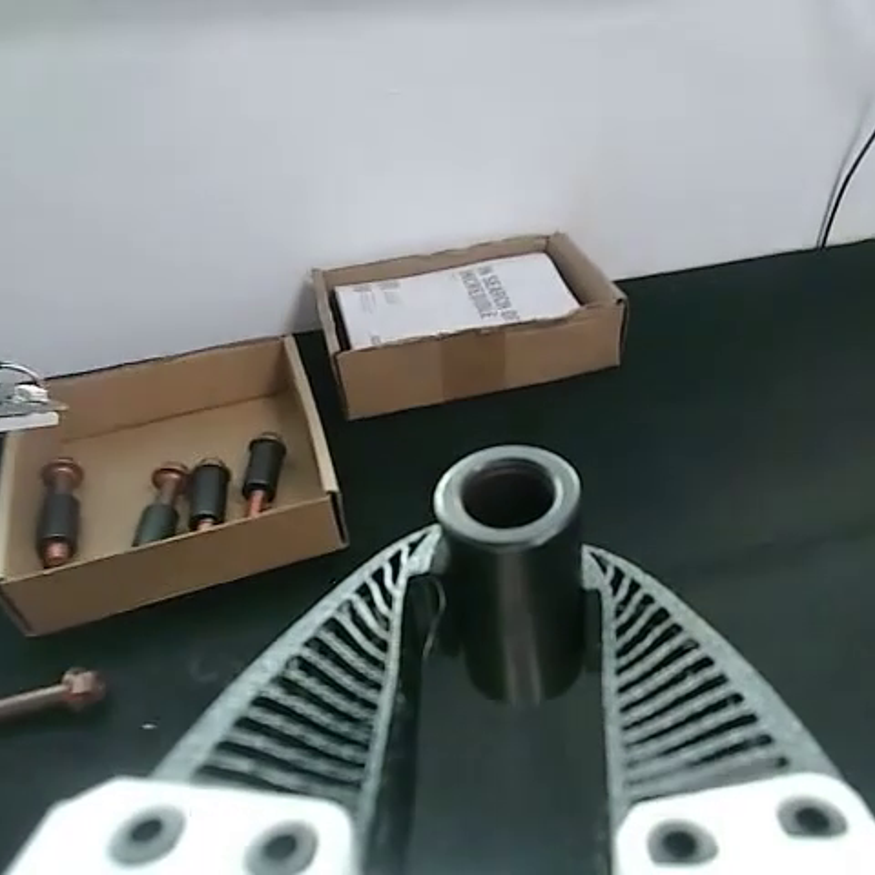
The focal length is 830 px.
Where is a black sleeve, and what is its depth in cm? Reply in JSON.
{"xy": [511, 586], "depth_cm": 11.4}
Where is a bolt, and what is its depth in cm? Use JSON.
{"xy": [30, 702], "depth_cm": 35.6}
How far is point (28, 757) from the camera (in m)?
0.35
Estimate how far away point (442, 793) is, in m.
0.33
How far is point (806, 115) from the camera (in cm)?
63.4
